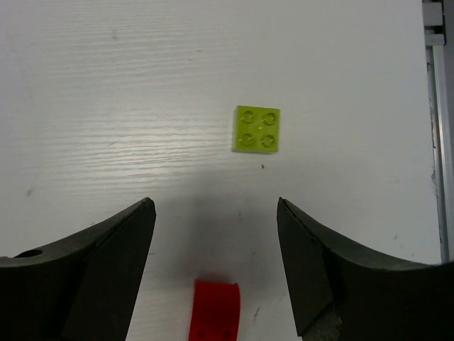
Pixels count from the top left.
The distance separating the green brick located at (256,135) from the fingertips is 7 cm.
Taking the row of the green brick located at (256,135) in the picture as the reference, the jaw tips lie below it.
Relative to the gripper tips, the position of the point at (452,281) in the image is lower.
